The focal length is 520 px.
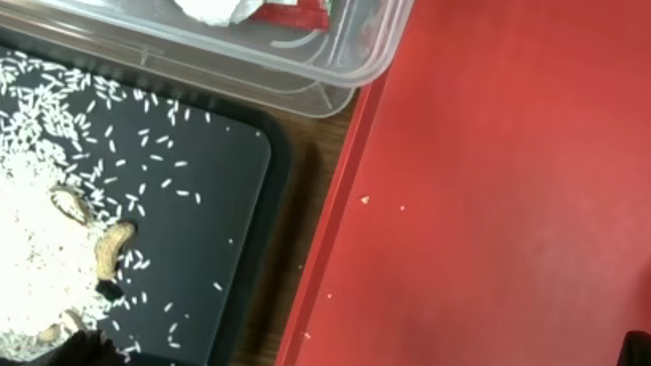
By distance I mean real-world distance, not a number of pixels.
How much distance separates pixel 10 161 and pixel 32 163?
0.035ft

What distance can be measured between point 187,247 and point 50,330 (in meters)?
0.087

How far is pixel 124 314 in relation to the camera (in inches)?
12.16

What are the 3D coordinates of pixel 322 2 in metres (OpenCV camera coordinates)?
(-0.001, -0.102, 0.291)

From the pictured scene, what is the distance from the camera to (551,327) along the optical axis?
347mm

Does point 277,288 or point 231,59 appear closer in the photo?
point 231,59

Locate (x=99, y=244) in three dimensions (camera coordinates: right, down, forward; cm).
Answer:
(-12.6, 3.4, 30.1)

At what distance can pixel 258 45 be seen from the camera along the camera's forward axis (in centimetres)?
29.5

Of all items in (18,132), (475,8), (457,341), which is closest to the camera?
(18,132)

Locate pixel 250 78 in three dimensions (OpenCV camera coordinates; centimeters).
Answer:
(-4.2, -6.0, 30.0)

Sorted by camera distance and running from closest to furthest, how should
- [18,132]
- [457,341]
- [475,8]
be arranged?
[18,132]
[475,8]
[457,341]

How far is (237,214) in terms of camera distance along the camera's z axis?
12.22 inches

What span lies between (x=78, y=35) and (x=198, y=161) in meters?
0.091

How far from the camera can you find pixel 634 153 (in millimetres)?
339

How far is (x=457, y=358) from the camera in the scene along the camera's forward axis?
0.341 metres

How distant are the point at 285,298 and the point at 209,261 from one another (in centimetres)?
5.1

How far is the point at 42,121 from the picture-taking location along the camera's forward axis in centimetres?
29.0

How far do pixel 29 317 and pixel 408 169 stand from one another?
0.762 ft

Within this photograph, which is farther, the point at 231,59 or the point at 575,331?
the point at 575,331

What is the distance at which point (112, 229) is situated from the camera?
0.302 m

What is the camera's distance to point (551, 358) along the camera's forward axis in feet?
1.150

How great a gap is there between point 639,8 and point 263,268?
299 mm
